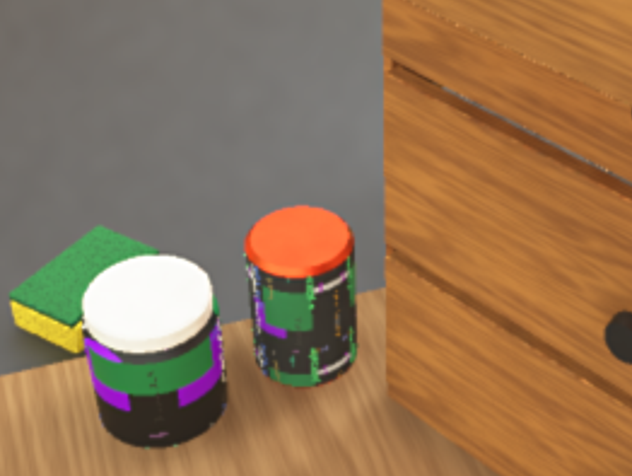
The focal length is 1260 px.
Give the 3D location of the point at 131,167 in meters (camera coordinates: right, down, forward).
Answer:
(-0.160, -0.062, 1.126)

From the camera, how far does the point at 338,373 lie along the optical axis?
90.3cm

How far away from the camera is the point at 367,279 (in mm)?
996

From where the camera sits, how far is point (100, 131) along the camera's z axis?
1.17 meters

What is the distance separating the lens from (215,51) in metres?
1.28

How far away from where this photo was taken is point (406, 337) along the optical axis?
830 mm

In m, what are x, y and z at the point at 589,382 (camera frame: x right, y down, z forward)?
(0.155, 0.082, 0.709)

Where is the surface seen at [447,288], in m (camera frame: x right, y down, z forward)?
(0.081, 0.031, 0.778)

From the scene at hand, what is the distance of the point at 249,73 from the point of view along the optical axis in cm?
124.3

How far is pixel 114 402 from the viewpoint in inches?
33.24

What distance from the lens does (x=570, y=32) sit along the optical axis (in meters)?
0.42

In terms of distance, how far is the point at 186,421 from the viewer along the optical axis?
0.85m
